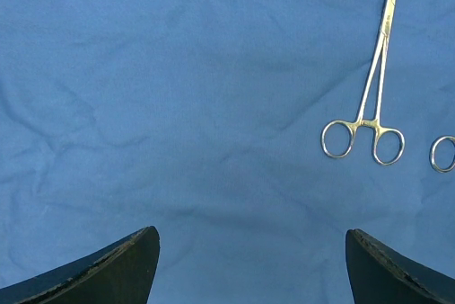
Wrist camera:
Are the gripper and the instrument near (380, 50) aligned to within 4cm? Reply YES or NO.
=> NO
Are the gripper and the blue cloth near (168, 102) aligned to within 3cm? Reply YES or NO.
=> NO
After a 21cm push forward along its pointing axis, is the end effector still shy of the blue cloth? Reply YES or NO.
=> NO
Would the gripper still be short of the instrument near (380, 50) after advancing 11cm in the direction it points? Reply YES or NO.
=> YES
